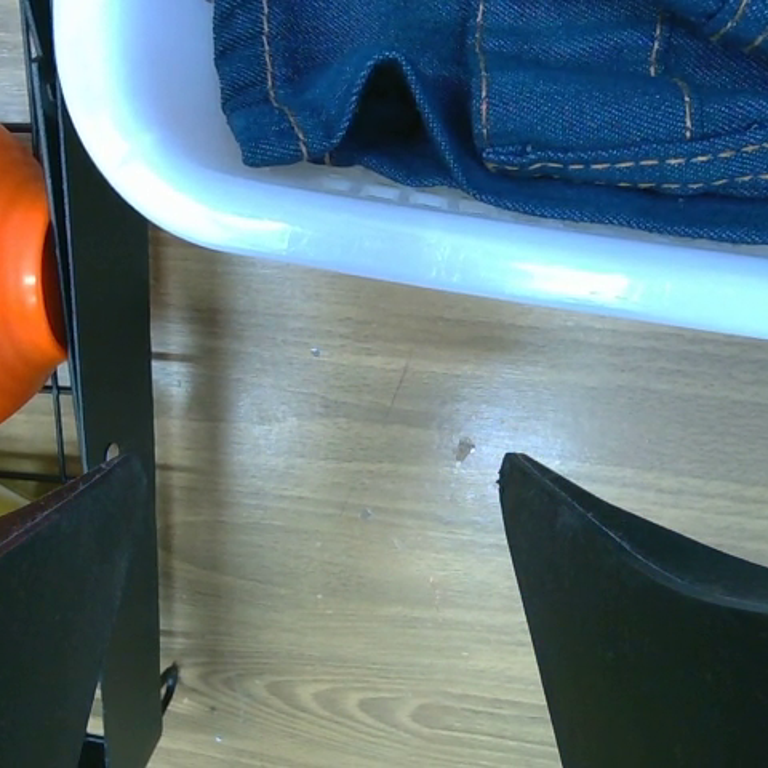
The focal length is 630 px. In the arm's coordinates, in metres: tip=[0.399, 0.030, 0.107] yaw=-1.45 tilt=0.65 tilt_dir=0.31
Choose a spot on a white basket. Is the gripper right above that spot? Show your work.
White basket: at (135, 56)
Spot straight below the gripper: (362, 384)
Error right in the image ≈ -0.033 m
Error up in the image ≈ 0.089 m
Image right, in the arm's axes = (cos(yaw), sin(yaw)) = (cos(-1.45), sin(-1.45)) = (0.121, -0.993)
Image up, in the arm's axes = (-sin(yaw), cos(yaw)) = (0.993, 0.121)
Move = error right × image right + error up × image up = -0.033 × (0.121, -0.993) + 0.089 × (0.993, 0.121) = (0.084, 0.044) m
Goal = tip + move = (0.399, 0.030) + (0.084, 0.044) = (0.483, 0.074) m
Length of the move = √(0.084² + 0.044²) = 0.095 m
Lined up (within 0.02 m)? 0.095 ≥ 0.02, so no
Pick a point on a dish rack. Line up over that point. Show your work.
Dish rack: at (100, 404)
Spot straight below the gripper: (362, 384)
Error right in the image ≈ -0.073 m
Error up in the image ≈ 0.006 m (measured in the arm's xy plane; from this camera angle, the point appears below the landing spot)
Image right, in the arm's axes = (cos(yaw), sin(yaw)) = (cos(-1.45), sin(-1.45)) = (0.121, -0.993)
Image up, in the arm's axes = (-sin(yaw), cos(yaw)) = (0.993, 0.121)
Move = error right × image right + error up × image up = -0.073 × (0.121, -0.993) + 0.006 × (0.993, 0.121) = (-0.003, 0.073) m
Goal = tip + move = (0.399, 0.030) + (-0.003, 0.073) = (0.396, 0.103) m
Length of the move = √((-0.003)² + 0.073²) = 0.073 m
Lined up already (within 0.02 m)? 0.073 ≥ 0.02, so no
